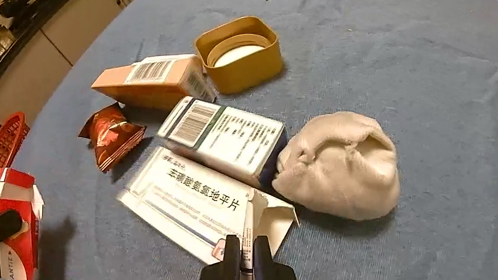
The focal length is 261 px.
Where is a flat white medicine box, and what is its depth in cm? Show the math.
Pixel: (196, 201)
Edges: (182, 247), (229, 177)
Size in the image = sqrt((229 - 182)^2 + (247 - 177)^2) = 84 px
True size: about 5.1 cm
Distance from the camera = focal length * true size / size in the image = 261 * 5.1 / 84 = 15.8 cm
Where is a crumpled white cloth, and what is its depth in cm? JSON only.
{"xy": [340, 166], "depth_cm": 10.8}
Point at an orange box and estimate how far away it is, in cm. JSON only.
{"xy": [149, 81], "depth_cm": 17.1}
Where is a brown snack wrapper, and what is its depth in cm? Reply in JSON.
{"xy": [111, 137], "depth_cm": 19.0}
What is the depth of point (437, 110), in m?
0.151
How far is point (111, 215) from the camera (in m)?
0.185
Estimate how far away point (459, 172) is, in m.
0.129
